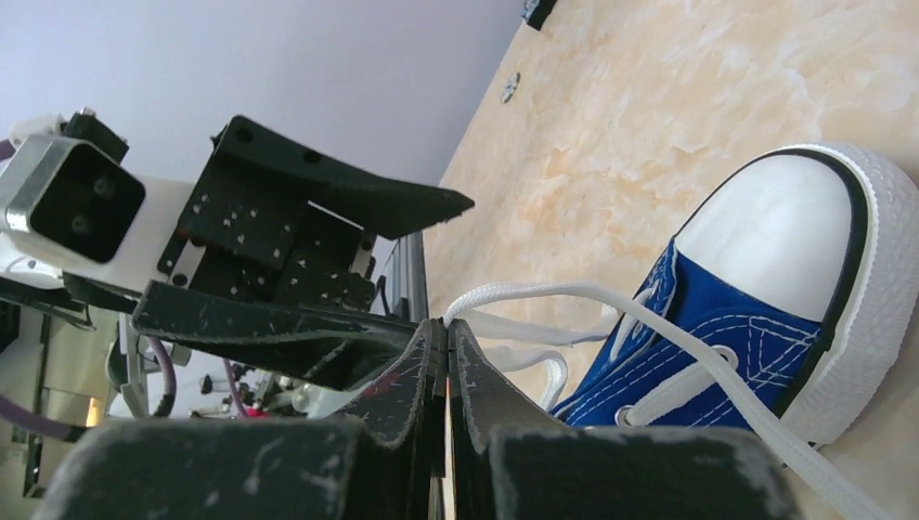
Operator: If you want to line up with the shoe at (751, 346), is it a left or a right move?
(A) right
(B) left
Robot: A
